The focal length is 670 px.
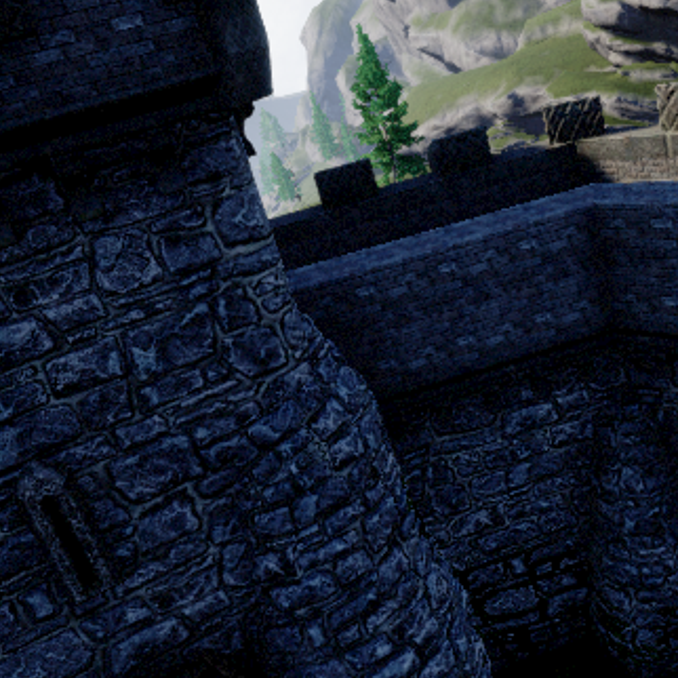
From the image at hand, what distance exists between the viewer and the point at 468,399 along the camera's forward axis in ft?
44.8

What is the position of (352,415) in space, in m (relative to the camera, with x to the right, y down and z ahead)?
(0.26, 1.10, 10.68)

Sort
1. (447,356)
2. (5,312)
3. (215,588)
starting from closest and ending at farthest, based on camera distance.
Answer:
1. (5,312)
2. (215,588)
3. (447,356)

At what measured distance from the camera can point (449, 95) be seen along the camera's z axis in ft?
246

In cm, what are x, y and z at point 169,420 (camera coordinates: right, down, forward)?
(-225, 102, 983)

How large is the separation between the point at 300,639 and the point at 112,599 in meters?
2.82

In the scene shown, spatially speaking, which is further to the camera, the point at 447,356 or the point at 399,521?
the point at 447,356

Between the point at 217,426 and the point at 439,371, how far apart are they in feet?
14.8

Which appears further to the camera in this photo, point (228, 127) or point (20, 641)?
point (20, 641)

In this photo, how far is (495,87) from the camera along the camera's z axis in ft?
232

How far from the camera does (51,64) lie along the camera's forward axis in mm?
7365

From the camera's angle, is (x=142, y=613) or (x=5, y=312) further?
(x=142, y=613)

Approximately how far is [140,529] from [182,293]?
11.2ft

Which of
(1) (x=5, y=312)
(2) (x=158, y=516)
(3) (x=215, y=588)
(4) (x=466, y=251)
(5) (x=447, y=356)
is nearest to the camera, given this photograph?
(1) (x=5, y=312)

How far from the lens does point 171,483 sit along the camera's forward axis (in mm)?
10183

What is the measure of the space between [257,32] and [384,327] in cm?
585

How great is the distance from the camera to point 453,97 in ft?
244

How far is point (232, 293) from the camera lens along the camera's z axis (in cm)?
945

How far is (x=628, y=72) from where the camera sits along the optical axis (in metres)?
58.3

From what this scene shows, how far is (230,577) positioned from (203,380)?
3222 millimetres

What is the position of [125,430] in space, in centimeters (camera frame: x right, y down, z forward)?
(-278, 113, 969)

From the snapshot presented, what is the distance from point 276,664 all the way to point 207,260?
6.47m

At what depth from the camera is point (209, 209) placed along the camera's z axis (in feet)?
29.3
